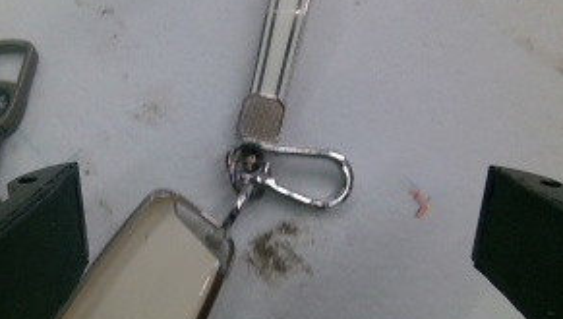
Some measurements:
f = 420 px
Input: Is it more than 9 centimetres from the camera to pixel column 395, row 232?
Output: Yes
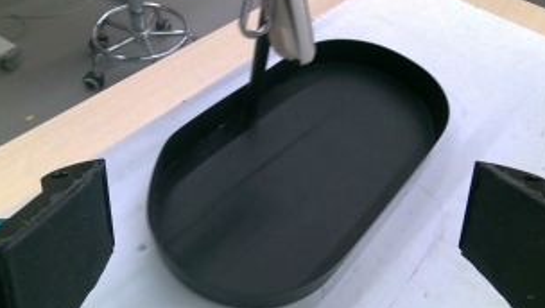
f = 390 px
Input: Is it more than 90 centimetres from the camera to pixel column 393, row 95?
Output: No
